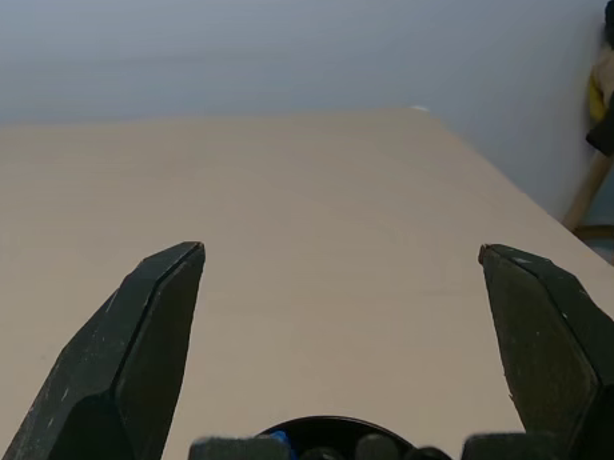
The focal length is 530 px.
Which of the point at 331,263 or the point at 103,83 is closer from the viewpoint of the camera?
the point at 331,263

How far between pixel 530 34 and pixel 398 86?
35.9 centimetres

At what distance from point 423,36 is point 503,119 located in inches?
13.35

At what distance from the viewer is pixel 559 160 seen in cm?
154.9

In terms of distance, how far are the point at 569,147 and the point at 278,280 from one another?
133.8 centimetres

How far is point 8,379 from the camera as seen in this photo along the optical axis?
37.1 cm

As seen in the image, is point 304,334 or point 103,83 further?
point 103,83

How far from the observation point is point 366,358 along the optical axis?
0.394 metres

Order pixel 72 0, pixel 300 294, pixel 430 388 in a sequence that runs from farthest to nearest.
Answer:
pixel 72 0 > pixel 300 294 > pixel 430 388

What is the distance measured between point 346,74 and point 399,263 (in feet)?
3.056

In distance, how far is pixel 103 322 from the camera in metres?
0.087

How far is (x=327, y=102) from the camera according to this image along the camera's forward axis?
4.479 ft

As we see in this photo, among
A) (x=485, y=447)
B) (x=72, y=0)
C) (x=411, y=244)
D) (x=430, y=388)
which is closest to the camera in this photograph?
(x=485, y=447)

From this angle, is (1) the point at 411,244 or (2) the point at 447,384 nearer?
(2) the point at 447,384

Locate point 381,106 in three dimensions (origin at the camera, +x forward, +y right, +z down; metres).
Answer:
(1.392, 0.197, -0.330)

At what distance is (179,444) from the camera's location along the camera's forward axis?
1.057ft

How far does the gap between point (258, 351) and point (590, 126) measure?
1442 mm

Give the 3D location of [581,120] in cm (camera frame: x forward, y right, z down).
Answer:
(149.2, 77.3, -30.9)

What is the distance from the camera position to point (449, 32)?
1320 mm

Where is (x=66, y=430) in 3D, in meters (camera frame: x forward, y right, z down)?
(0.069, -0.032, 0.027)

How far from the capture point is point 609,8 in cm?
128.4

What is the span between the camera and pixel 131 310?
0.090 m

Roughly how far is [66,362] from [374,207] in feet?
1.822
